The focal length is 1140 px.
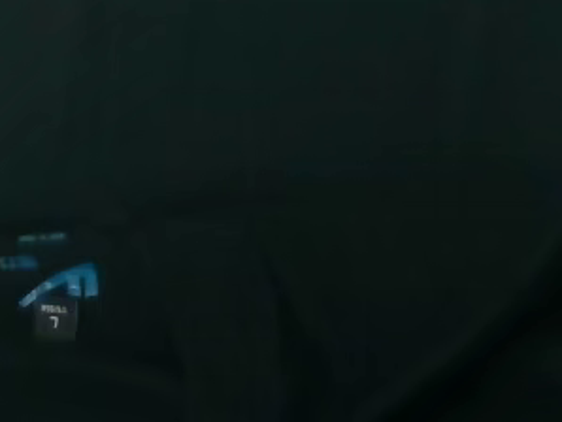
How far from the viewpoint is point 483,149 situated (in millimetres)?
306

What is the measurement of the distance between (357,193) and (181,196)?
0.217 ft

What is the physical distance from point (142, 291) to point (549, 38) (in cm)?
14.4

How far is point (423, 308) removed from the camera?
0.295 meters

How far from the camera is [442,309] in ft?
0.955

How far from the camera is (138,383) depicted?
0.342m

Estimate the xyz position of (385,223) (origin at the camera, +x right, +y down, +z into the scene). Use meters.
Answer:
(0.029, 0.003, 0.314)

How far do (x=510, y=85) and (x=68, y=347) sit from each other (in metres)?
0.159

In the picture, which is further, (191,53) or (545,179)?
(191,53)

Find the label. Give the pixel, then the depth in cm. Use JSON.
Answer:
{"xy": [49, 277], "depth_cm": 38.4}

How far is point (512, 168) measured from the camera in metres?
0.298

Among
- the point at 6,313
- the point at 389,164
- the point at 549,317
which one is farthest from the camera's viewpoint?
the point at 6,313

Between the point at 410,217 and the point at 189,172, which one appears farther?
the point at 189,172

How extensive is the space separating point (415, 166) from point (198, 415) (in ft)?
0.304

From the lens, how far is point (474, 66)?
32.0cm

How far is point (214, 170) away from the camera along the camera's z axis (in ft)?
1.190

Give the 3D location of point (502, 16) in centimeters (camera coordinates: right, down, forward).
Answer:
(6.3, -5.5, 32.2)

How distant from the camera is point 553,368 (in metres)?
0.265
